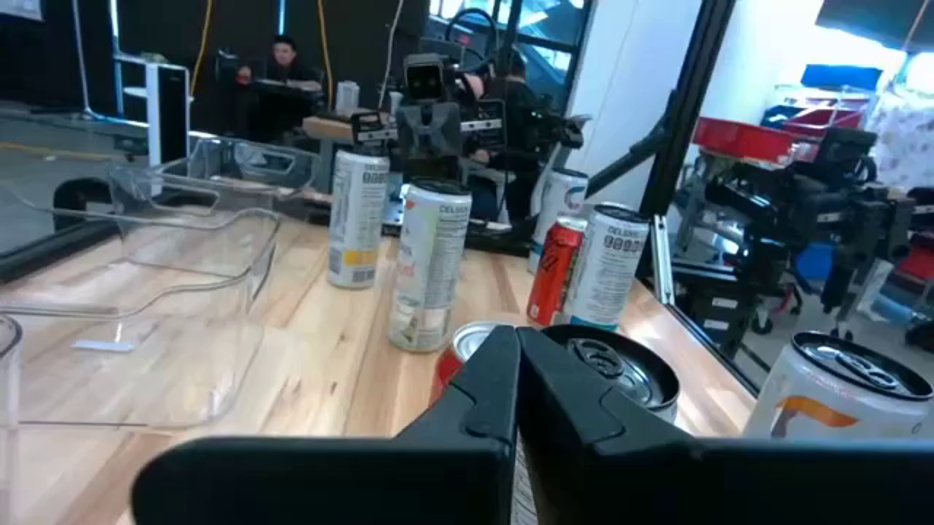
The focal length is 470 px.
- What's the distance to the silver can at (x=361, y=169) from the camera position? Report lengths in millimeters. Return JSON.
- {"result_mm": 447}
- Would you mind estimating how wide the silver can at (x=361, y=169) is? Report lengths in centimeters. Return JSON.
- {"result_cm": 4.9}
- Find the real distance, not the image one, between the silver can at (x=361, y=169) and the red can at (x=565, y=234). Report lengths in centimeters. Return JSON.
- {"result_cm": 21.7}
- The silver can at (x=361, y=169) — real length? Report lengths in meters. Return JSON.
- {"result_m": 0.126}
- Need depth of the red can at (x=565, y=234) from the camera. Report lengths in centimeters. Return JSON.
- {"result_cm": 49.8}
